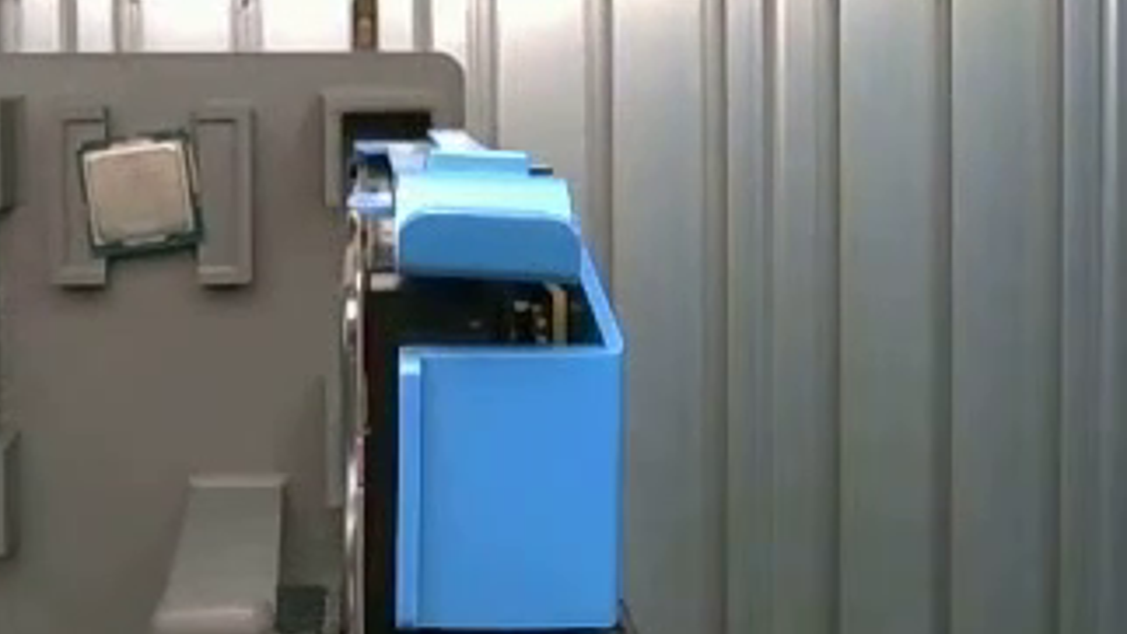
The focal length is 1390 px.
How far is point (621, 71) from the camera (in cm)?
47.4
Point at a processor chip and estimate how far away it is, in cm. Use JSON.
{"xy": [141, 183], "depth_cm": 44.7}
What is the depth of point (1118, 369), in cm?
48.5
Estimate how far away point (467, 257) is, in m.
0.124
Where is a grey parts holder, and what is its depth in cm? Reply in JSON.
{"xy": [71, 408], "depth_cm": 46.1}
